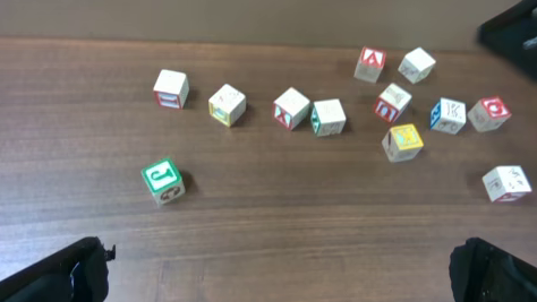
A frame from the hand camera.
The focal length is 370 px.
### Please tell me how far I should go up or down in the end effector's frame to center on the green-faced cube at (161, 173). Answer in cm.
Down by 12.3 centimeters

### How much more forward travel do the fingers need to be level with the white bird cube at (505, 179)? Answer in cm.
25.4 centimeters

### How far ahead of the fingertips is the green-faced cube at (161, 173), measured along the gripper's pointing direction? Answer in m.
0.226 meters

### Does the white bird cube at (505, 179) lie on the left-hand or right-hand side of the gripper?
Right

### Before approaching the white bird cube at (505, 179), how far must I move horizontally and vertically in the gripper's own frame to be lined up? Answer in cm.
Right by 23.4 centimeters, then down by 14.8 centimeters

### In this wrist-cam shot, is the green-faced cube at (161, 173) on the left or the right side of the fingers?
Left

